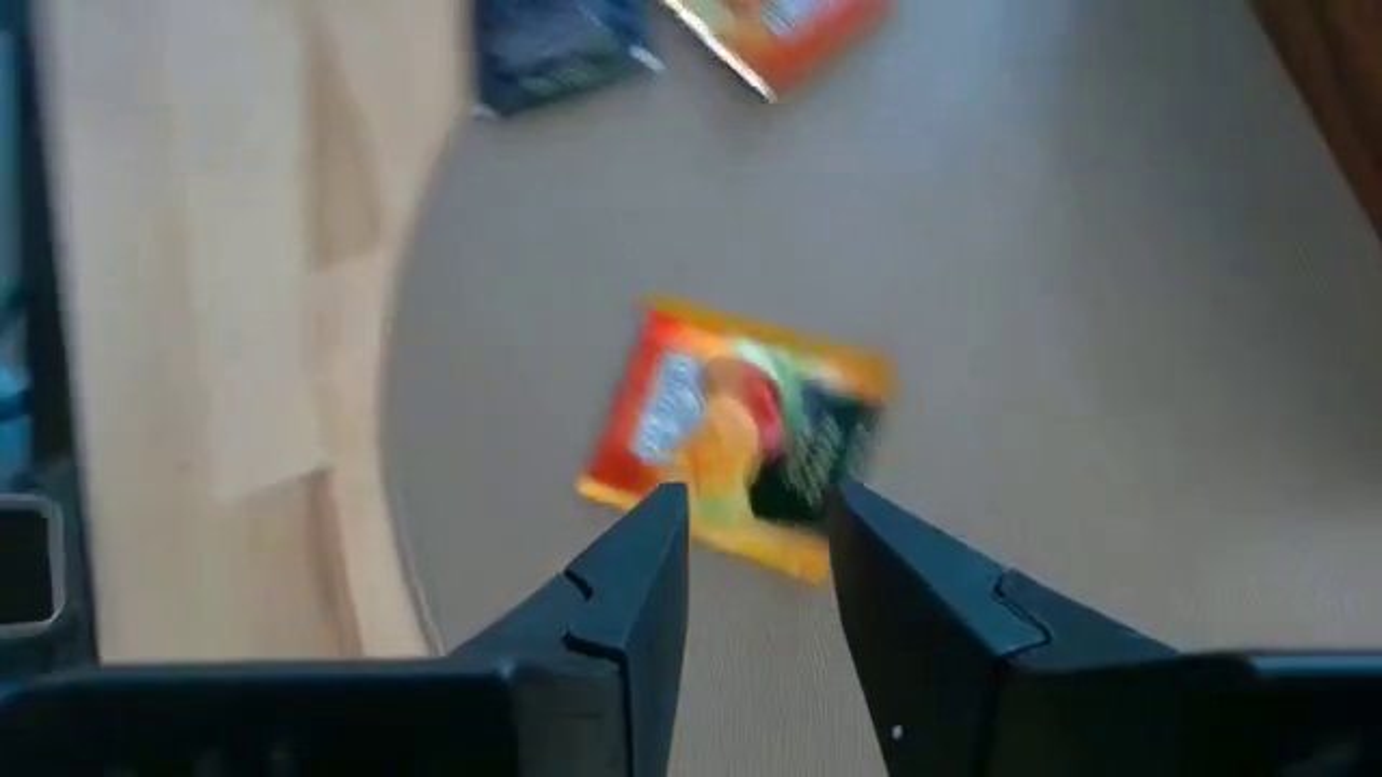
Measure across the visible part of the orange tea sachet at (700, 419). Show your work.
Actual size: about 7.4 cm
Edge pixels: (617, 391), (856, 472)
Apparent size = sqrt((856 - 617)^2 + (472 - 391)^2) = 252 px
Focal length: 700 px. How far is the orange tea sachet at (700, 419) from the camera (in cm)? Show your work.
Distance = focal length * actual size / apparent size = 700 * 7.4 / 252 = 20.6 cm
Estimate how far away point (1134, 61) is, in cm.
20.7
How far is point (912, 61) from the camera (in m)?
0.22
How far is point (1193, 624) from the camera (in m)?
0.17
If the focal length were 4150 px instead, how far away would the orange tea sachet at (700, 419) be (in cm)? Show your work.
Distance = focal length * actual size / apparent size = 4150 * 7.4 / 252 = 121.9 cm
